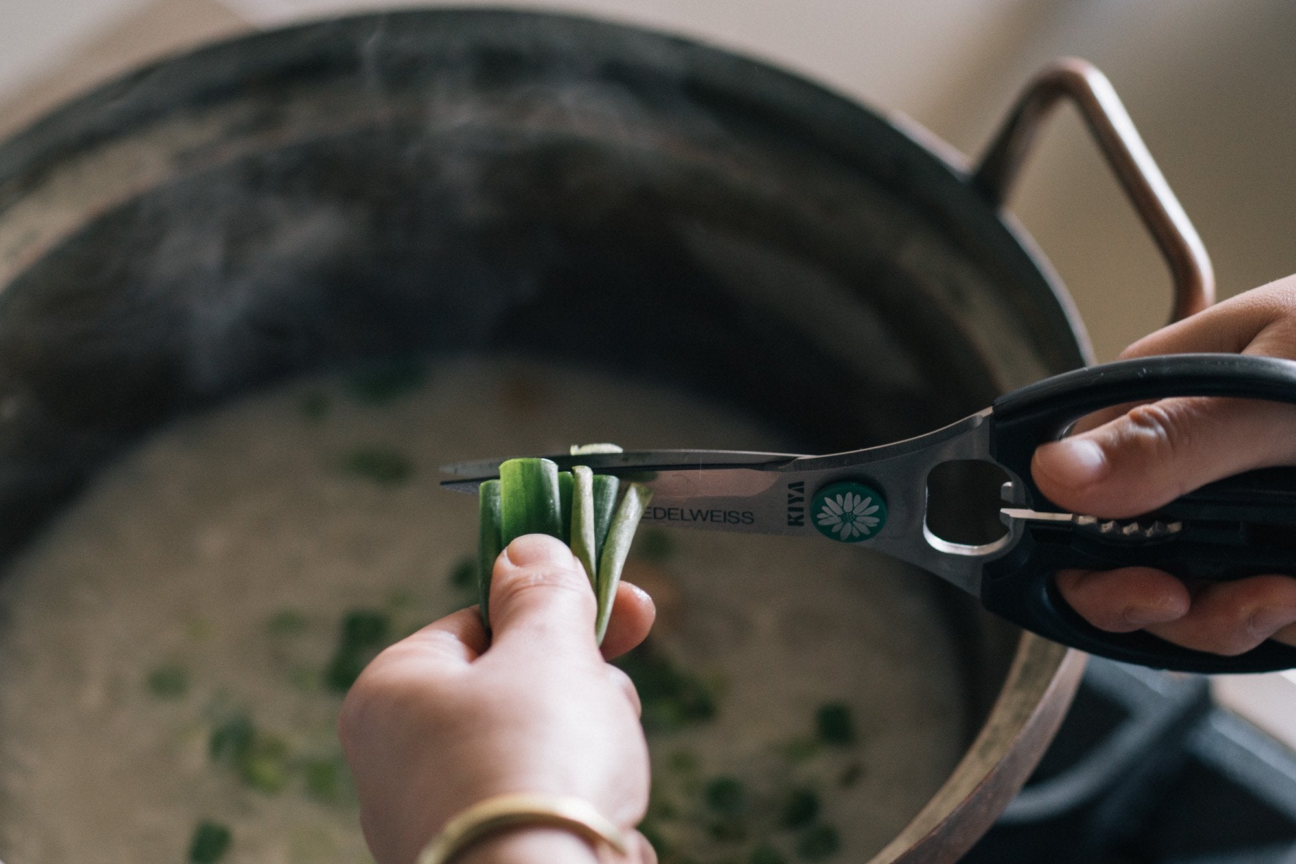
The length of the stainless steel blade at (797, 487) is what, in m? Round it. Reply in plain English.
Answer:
close to 0.13 m
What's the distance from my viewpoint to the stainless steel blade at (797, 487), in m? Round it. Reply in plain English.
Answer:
The depth is 0.39 m.
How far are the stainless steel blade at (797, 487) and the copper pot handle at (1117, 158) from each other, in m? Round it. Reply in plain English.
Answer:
It's about 0.15 m.
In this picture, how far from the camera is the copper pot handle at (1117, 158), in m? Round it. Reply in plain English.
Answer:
Its depth is about 0.46 m.
